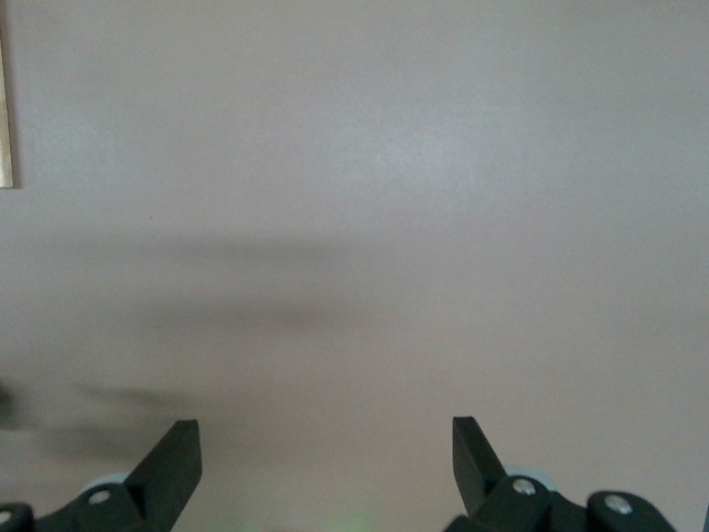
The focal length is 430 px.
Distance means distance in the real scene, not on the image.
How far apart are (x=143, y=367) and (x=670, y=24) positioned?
861 millimetres

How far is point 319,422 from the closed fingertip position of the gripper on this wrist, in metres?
0.517

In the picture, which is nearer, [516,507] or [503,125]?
[516,507]

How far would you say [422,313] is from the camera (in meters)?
0.620

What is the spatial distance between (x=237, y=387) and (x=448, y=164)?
44.1cm

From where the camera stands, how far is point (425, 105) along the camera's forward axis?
56.8cm

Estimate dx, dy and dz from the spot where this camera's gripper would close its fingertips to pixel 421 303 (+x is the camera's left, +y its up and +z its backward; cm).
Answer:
(-10.3, 0.9, -45.3)

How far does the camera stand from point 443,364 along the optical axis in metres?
0.634

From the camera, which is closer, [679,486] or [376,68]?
[376,68]

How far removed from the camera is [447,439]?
656 millimetres

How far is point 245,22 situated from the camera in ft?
1.791

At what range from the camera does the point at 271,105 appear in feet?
1.854

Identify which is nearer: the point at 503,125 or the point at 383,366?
the point at 503,125

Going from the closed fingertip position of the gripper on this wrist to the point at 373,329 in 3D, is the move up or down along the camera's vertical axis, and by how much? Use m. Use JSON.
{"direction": "down", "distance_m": 0.030}

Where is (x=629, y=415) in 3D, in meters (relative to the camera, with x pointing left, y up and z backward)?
(-0.419, -0.226, -0.652)

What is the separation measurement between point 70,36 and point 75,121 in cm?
10.5

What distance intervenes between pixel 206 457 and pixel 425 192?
20.32 inches

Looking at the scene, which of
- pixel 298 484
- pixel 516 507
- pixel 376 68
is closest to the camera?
pixel 516 507

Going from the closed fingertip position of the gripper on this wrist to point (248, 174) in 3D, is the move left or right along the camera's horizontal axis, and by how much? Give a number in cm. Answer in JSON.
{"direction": "left", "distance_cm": 13.6}

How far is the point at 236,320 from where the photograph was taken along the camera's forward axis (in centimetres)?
61.8

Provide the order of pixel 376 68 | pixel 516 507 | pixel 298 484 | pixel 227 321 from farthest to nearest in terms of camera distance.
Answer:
pixel 298 484 → pixel 227 321 → pixel 376 68 → pixel 516 507

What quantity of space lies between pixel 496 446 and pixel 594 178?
16.53 inches

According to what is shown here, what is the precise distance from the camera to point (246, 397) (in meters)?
0.639

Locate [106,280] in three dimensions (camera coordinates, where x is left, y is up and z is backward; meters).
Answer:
(0.356, -0.019, -0.605)

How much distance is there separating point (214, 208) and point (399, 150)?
0.265 metres

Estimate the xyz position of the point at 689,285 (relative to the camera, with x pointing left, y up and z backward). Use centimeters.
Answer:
(-48.2, -2.6, -61.6)

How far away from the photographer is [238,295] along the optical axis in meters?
0.611
